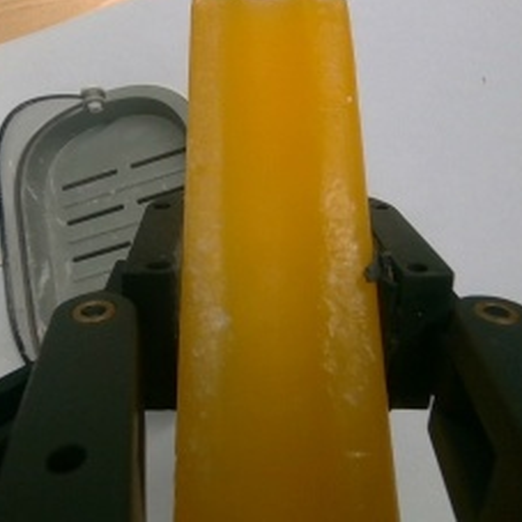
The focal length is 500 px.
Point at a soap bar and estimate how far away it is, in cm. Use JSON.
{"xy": [283, 428], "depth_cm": 7.4}
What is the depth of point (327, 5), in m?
0.10
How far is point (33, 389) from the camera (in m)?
0.06
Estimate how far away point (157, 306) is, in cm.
8.3
